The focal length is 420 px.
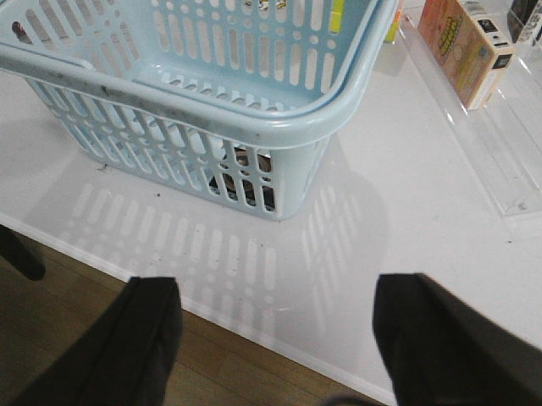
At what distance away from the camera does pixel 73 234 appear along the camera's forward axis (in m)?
0.425

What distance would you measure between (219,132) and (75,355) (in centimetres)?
20.3

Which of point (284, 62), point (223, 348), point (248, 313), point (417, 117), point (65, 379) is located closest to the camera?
point (65, 379)

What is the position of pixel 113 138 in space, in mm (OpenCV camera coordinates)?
(-156, -55, 422)

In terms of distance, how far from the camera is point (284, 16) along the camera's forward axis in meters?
0.435

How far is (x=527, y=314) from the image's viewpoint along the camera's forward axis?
0.372 metres

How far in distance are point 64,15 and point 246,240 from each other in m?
0.277

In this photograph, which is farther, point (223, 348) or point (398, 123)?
point (223, 348)

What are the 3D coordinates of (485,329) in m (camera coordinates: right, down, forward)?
(0.041, 0.026, 0.079)

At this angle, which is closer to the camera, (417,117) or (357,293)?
(357,293)

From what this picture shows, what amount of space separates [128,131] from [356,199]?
0.772 ft

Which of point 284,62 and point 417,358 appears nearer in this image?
point 417,358

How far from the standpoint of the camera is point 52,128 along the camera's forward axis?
50.0 centimetres

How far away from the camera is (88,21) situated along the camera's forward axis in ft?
1.416

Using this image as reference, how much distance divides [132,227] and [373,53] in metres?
0.285

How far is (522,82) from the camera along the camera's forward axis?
526mm

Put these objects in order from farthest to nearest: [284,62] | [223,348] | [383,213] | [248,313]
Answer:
[223,348]
[284,62]
[383,213]
[248,313]

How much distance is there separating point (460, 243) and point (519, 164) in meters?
0.128

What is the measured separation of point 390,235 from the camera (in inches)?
16.43

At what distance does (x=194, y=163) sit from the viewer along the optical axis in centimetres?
37.1

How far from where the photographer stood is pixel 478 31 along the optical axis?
447 millimetres

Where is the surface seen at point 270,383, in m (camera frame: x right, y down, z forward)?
(0.005, 0.469, 1.033)

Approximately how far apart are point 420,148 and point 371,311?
7.94 inches
